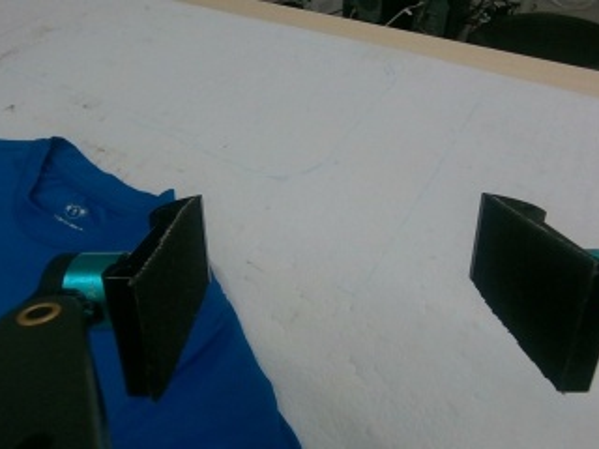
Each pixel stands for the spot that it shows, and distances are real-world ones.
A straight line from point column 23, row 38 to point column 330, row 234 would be 0.48 m long.
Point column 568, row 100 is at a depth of 0.31 m.
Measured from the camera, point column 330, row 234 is 0.25 m away.
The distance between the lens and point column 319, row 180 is 0.28 m.
